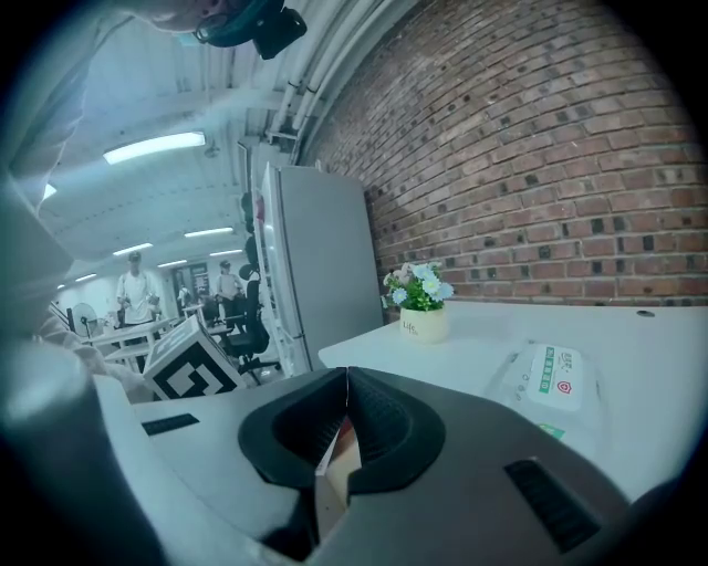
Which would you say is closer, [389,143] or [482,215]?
[482,215]

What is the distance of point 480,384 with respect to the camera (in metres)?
0.188

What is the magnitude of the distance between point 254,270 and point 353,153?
1.345m

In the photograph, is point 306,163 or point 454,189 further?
point 306,163

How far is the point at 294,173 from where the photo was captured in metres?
0.712

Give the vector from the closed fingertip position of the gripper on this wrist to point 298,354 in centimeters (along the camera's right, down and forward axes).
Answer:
(-24.7, 28.4, 63.0)

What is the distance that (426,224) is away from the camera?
2.331 ft

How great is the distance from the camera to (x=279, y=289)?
793 mm

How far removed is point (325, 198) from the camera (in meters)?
0.800

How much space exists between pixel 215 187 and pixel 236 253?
2225 mm

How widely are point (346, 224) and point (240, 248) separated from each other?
14.776 ft

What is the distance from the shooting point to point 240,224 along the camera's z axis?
139.83 inches

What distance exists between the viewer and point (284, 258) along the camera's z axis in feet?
2.314

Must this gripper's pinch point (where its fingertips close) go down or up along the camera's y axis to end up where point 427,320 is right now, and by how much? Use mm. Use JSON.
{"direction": "down", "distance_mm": 30}

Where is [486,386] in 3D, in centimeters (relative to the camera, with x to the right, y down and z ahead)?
(19.5, 15.0, 18.0)

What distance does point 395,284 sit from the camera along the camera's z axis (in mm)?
419

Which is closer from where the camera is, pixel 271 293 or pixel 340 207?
pixel 340 207

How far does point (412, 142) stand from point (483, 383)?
96.1cm

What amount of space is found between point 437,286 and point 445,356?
13.9 cm

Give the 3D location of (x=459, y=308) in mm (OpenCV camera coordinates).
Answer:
(392, 94, 543)

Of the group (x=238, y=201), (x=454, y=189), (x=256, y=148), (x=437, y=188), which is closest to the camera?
(x=454, y=189)

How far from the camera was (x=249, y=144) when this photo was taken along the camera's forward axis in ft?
4.537

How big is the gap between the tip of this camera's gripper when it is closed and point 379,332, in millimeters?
397

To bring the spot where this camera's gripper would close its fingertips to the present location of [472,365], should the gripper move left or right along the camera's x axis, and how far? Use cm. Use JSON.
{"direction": "right", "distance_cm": 21.8}

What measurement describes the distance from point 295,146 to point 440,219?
1.834 meters

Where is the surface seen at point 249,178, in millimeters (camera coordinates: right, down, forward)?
(-1465, -1504, 1944)

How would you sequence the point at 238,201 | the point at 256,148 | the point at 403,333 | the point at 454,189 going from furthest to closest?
the point at 238,201
the point at 256,148
the point at 454,189
the point at 403,333
